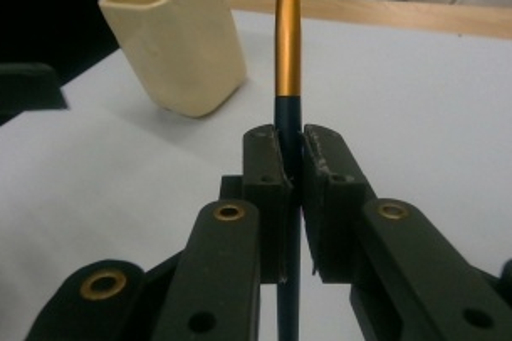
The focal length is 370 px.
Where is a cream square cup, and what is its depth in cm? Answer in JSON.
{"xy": [165, 12], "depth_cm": 26.7}
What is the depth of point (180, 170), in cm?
30.0
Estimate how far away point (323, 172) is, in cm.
8.1
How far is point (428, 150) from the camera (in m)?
0.255
